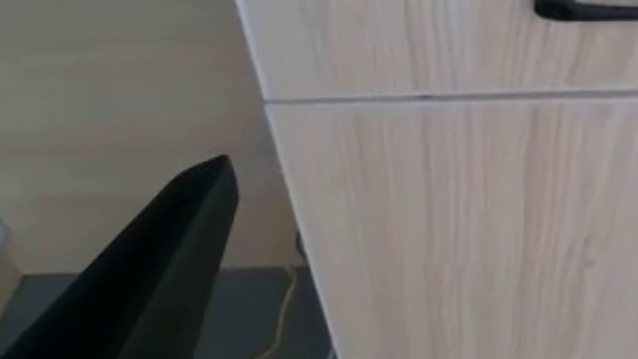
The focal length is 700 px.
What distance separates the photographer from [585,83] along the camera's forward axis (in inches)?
16.33

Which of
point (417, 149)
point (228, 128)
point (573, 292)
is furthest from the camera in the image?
point (228, 128)

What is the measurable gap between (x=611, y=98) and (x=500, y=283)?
22.4cm

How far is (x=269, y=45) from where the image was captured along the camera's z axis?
41.9cm

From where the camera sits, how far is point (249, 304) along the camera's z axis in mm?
1281

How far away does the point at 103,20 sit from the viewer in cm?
103.7

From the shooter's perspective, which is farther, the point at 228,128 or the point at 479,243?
the point at 228,128

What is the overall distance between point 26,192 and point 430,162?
3.409 ft

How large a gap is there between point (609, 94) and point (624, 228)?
0.493 feet

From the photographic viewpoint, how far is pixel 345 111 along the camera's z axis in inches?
17.82

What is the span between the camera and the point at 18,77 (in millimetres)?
1136

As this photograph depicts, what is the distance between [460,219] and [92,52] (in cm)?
72.7

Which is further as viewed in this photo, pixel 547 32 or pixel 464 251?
pixel 464 251

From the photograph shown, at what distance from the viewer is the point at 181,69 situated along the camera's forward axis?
1.08 meters

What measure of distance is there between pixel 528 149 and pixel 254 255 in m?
0.93

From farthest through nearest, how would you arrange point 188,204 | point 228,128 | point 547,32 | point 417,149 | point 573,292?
point 228,128 > point 573,292 > point 417,149 > point 547,32 > point 188,204

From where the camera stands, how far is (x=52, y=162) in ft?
4.19

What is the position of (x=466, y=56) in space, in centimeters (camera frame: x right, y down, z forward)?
(8.7, -7.3, 40.8)

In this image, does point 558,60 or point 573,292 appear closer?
point 558,60

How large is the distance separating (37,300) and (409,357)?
0.96 metres

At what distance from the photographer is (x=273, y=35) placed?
41.1cm

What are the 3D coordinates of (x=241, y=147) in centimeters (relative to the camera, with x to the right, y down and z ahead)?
(-12.3, -5.2, 119.3)

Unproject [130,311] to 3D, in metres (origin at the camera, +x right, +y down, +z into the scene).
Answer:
(-0.022, 0.016, 0.087)
